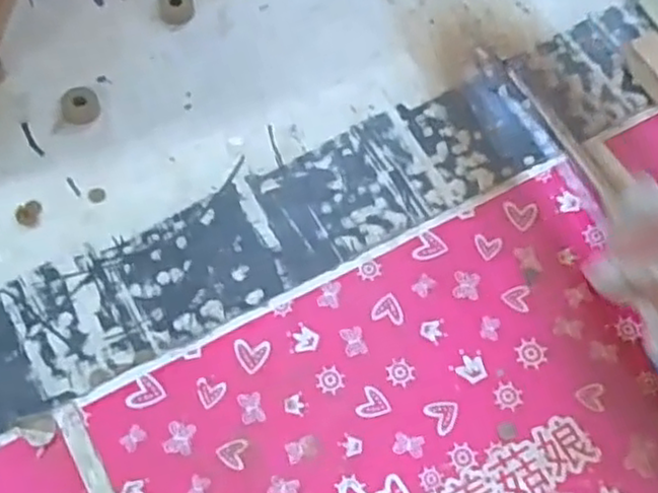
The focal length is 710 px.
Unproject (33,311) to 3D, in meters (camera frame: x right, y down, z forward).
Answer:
(-0.181, 0.040, 0.426)

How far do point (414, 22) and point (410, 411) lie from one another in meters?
0.29

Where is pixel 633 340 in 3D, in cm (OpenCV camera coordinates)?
(18.5, 5.8, 44.3)

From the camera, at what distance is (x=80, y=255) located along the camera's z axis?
44.5 cm

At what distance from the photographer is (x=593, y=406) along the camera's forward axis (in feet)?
1.39

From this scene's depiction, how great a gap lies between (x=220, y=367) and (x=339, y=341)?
7.4 centimetres

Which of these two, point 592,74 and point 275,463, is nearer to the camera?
point 275,463

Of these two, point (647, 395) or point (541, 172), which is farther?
point (541, 172)

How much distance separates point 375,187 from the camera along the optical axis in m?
0.48

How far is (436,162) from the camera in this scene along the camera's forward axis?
0.49 meters

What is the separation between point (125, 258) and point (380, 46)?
240mm

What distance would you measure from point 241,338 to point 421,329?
110 mm

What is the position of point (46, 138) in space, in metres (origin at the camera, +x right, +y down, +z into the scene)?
(-0.192, -0.072, 0.483)

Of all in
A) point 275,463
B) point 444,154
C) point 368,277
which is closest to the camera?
point 275,463

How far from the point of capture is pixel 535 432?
1.358 feet

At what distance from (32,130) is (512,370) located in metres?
0.35

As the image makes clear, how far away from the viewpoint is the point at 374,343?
433mm

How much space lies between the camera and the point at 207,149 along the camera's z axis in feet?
1.60

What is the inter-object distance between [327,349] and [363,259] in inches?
2.55

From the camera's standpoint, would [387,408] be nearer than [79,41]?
Yes

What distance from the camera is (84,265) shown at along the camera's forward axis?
44.2cm

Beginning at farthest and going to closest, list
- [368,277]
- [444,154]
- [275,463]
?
1. [444,154]
2. [368,277]
3. [275,463]

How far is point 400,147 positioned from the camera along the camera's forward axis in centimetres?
49.8
